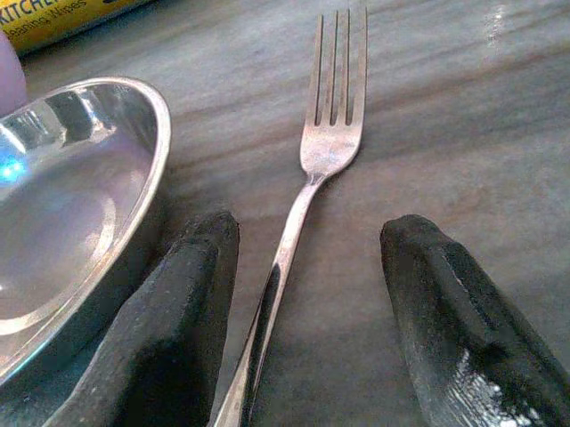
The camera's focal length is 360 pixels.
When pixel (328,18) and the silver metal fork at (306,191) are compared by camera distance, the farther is pixel (328,18).
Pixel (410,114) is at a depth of 12.2 centimetres.
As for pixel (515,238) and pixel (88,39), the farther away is pixel (88,39).
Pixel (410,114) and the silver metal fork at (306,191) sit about 4.5 centimetres from each other.
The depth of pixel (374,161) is 11.5 centimetres.
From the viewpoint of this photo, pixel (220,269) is 8.3 centimetres away.
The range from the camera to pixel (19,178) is 17.1 centimetres.
